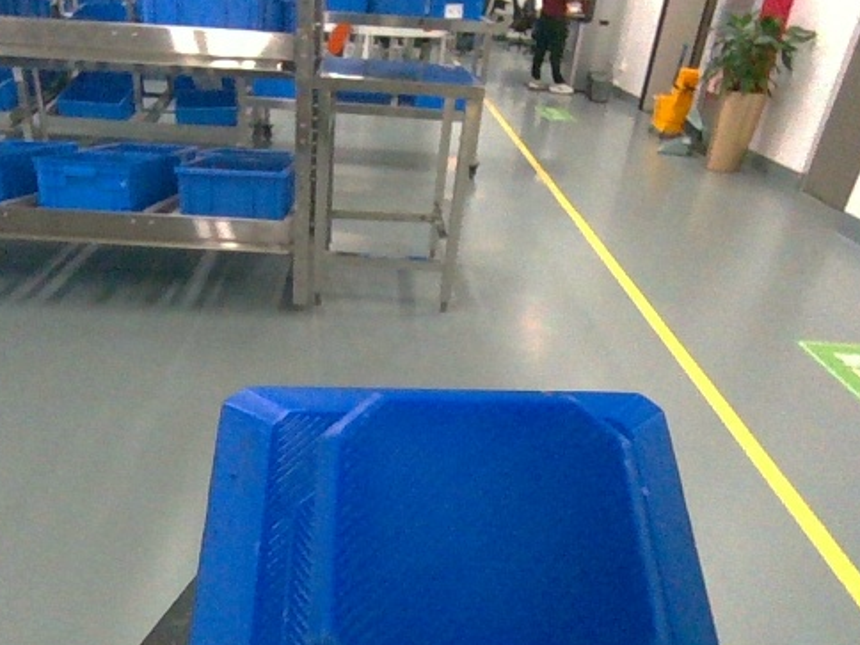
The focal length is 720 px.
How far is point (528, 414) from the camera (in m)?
0.068
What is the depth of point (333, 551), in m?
0.062
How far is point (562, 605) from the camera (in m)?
0.063
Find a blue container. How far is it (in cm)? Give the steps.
Pixel: (452, 615)
Opposite edges: (196, 599), (706, 599)
Apparent span = 706 - 196 = 510 px
True span: about 4.6 cm
Depth = focal length * true span / apparent span = 720 * 4.6 / 510 = 6.5 cm
